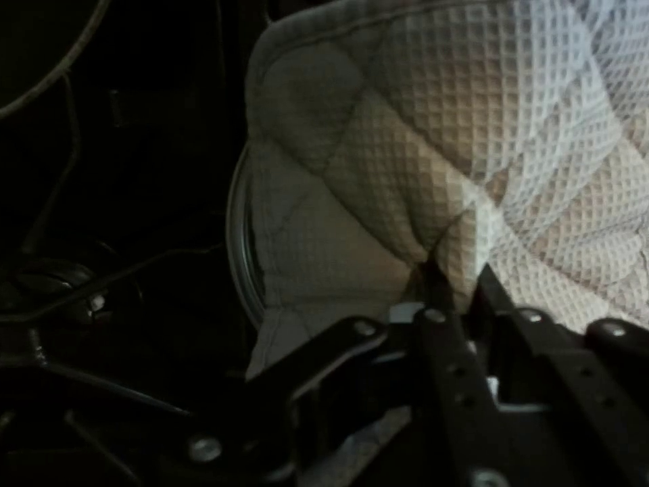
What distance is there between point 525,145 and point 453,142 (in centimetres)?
2.3

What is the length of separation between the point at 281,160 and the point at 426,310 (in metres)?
0.07

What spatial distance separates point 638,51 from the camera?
0.484ft

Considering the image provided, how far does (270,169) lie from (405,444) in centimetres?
10.6

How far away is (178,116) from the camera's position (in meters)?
0.26

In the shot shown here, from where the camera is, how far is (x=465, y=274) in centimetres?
15.6

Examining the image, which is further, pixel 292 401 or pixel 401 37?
pixel 401 37

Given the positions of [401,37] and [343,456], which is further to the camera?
[401,37]

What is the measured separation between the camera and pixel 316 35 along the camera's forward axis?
5.95 inches

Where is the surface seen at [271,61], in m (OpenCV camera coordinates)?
(-0.016, -0.057, 0.157)

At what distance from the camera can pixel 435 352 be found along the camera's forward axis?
0.338 feet

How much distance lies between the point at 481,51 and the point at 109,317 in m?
0.27

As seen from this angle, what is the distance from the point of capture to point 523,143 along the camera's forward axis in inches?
5.91

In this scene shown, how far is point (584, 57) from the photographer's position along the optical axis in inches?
5.74

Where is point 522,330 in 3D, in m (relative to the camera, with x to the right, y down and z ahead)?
(0.048, 0.021, 0.117)

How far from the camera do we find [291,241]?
16.7 cm

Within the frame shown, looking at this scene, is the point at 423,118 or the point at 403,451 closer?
the point at 403,451
